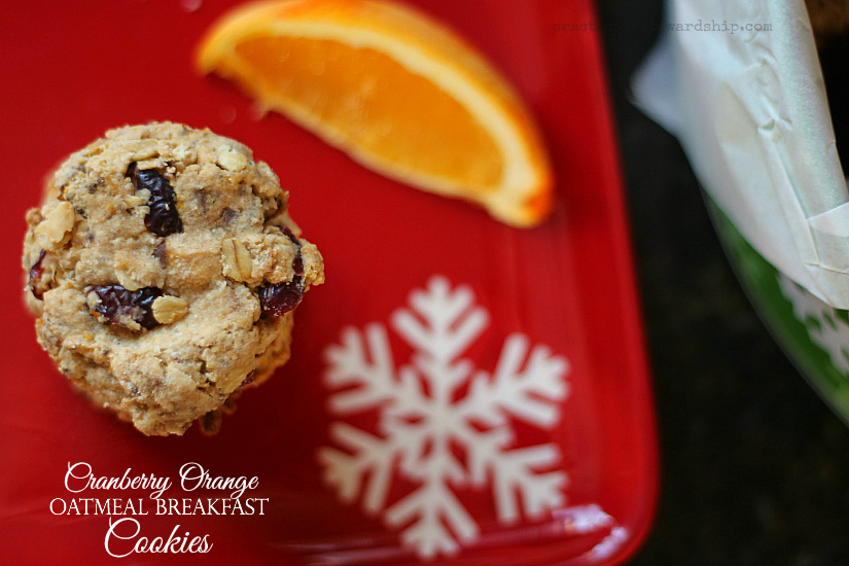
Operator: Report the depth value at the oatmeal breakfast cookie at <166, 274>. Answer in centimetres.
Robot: About 20.2cm.
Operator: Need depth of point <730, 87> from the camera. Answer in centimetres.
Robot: Point <730, 87> sits about 23.0cm away.
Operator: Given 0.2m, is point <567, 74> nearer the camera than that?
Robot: no
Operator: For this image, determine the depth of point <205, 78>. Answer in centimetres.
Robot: I'd say 25.8cm.
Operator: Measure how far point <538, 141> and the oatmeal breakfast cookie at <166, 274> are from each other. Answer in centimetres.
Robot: Approximately 11.0cm.
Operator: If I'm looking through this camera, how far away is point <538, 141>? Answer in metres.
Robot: Somewhere near 0.266m.
